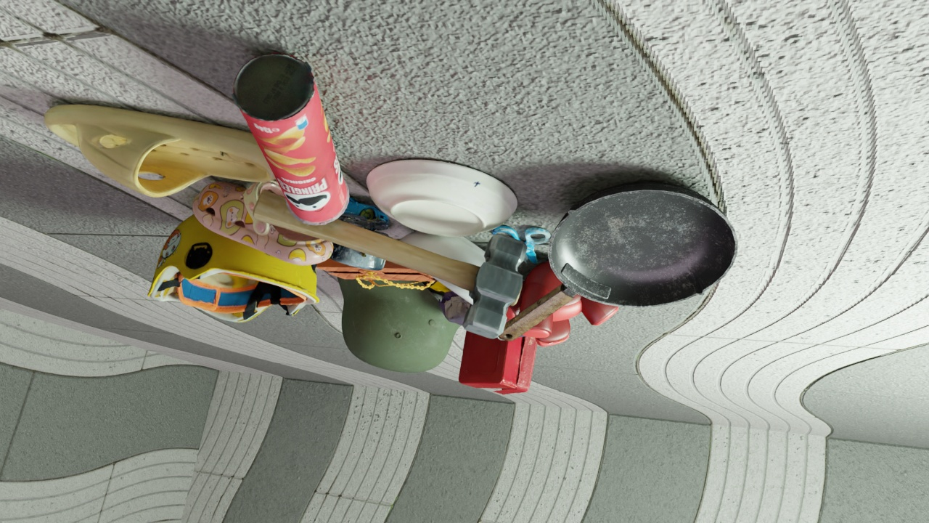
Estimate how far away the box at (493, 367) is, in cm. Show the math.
Opposite edges: (461, 363), (534, 363)
True span across the view: about 14.4 cm
Apparent span = 534 - 461 = 73 px
Focal length: about 670 px
Distance = focal length * true span / apparent span = 670 * 14.4 / 73 = 132.2 cm
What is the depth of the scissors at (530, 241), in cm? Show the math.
Opposite edges: (490, 231), (537, 255)
True span across the view: about 7.3 cm
Apparent span = sqrt((537 - 490)^2 + (255 - 231)^2) = 53 px
Distance = focal length * true span / apparent span = 670 * 7.3 / 53 = 92.3 cm
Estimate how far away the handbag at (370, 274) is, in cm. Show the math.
Opposite edges: (316, 265), (447, 291)
True span across the view: about 21.0 cm
Apparent span = sqrt((447 - 316)^2 + (291 - 265)^2) = 134 px
Distance = focal length * true span / apparent span = 670 * 21.0 / 134 = 105.0 cm
